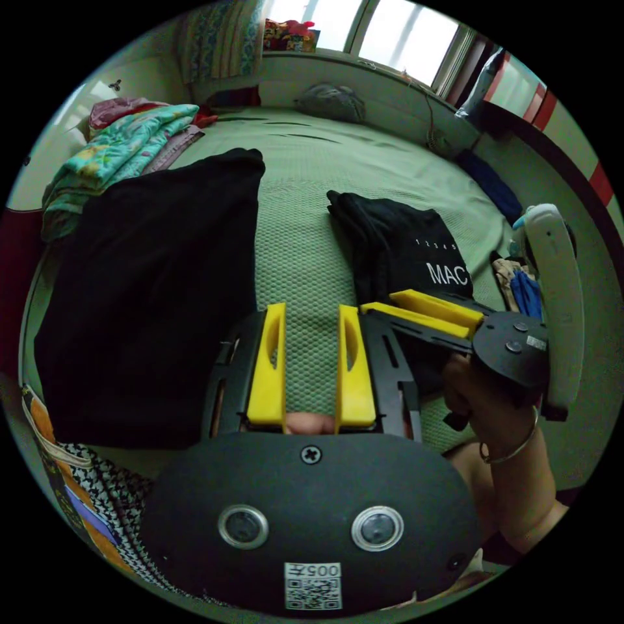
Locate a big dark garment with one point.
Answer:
[149,292]

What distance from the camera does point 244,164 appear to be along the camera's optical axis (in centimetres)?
14.4

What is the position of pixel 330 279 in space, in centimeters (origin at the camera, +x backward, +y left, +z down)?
(-21.3, -1.9, -4.5)

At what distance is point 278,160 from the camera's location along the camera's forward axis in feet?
0.982

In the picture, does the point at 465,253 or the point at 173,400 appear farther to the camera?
the point at 465,253

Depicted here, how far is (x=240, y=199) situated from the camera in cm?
13.8

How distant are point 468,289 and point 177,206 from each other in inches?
16.12

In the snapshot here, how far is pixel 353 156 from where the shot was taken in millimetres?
368

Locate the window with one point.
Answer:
(390, 32)

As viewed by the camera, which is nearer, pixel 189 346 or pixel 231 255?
pixel 189 346

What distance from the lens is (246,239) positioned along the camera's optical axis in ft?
0.481

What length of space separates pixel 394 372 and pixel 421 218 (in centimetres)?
31.8

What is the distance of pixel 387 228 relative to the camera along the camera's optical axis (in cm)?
22.6

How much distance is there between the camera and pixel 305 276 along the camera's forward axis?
8.13 inches

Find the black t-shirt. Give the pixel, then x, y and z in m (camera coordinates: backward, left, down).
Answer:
(403, 253), at (-0.229, -0.124, -0.089)

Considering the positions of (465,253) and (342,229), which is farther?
(465,253)

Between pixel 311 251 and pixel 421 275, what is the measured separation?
0.154 meters

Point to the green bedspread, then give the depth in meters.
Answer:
(364, 162), 0.361 meters

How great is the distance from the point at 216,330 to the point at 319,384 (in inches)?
4.42

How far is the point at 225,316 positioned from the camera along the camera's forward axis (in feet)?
0.437

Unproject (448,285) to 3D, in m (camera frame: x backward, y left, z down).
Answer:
(-0.233, -0.204, -0.049)
